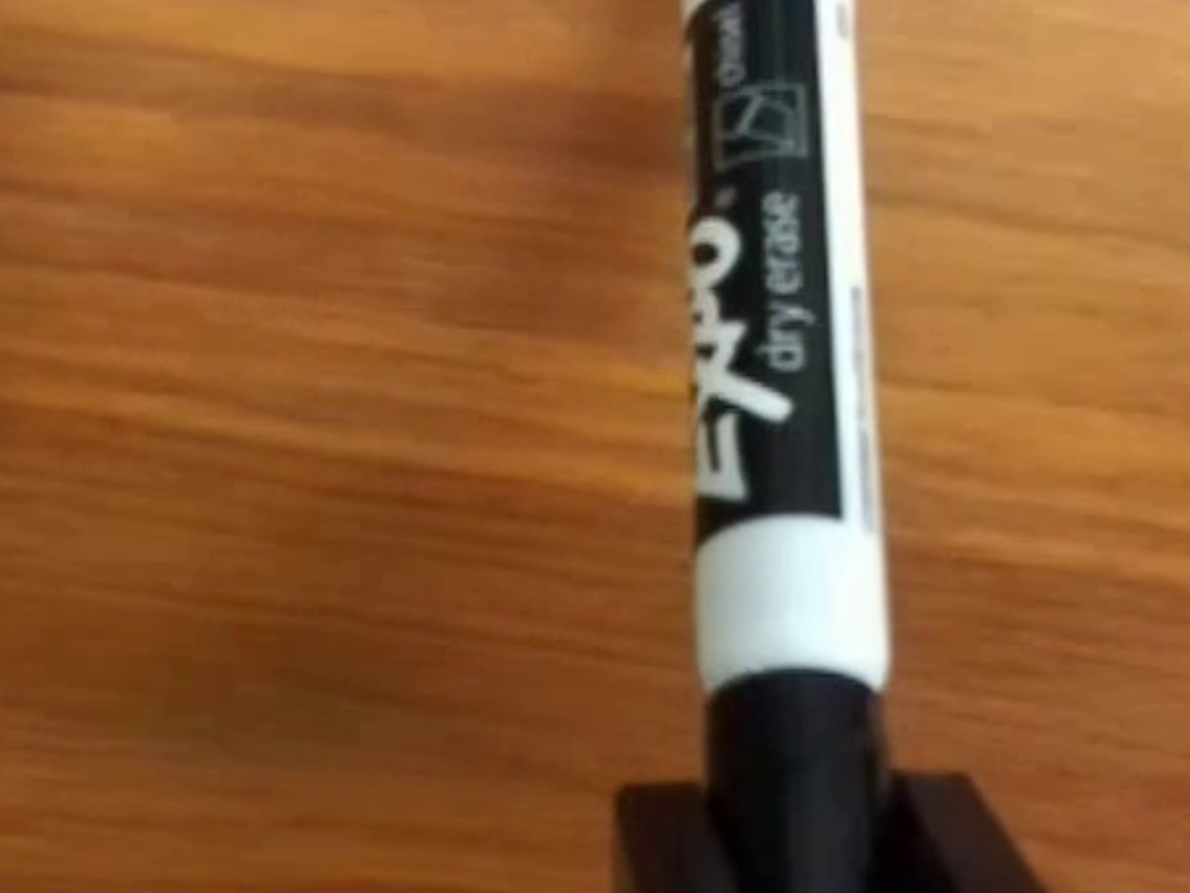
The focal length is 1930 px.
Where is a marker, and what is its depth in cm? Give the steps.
Location: (785, 499)
Edges: (697, 438), (873, 434)
Size in pixels = √((873 - 697)² + (438 - 434)²) = 176 px
True size ≈ 1.6 cm
Distance = focal length · true size / size in pixels = 1930 · 1.6 / 176 = 17.5 cm
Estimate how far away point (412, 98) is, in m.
0.232
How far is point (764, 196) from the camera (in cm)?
18.4
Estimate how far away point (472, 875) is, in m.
0.268
